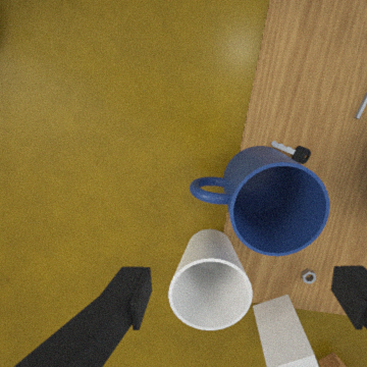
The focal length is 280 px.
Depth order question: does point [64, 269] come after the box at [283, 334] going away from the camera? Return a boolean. True
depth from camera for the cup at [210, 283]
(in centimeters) 32.5cm
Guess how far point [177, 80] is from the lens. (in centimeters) 30.0cm
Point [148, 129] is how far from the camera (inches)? 12.5in
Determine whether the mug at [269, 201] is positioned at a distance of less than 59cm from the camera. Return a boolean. True
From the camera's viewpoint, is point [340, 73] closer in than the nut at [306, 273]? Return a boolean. True
